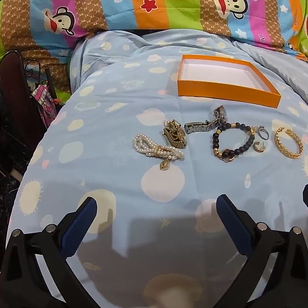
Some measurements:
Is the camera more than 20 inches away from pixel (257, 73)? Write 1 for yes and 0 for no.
0
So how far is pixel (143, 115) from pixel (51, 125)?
I'd say 8.7 inches.
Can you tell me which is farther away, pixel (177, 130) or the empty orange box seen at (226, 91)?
The empty orange box seen at (226, 91) is the farther one.
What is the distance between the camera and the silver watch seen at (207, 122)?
Somewhere near 7.5 inches.
